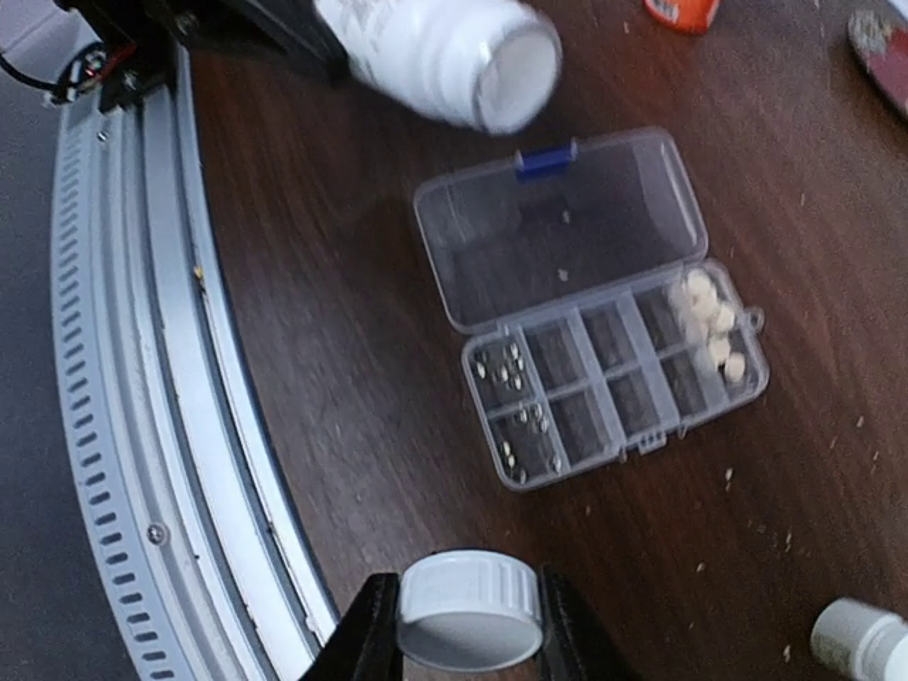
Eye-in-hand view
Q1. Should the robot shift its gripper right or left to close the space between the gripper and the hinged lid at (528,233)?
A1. right

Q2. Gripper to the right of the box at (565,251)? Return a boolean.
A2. false

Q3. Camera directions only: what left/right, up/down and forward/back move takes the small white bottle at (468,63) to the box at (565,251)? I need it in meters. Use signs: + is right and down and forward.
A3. (0.048, 0.009, 0.146)

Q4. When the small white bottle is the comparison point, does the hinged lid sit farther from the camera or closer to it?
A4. farther

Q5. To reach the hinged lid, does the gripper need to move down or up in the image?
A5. up

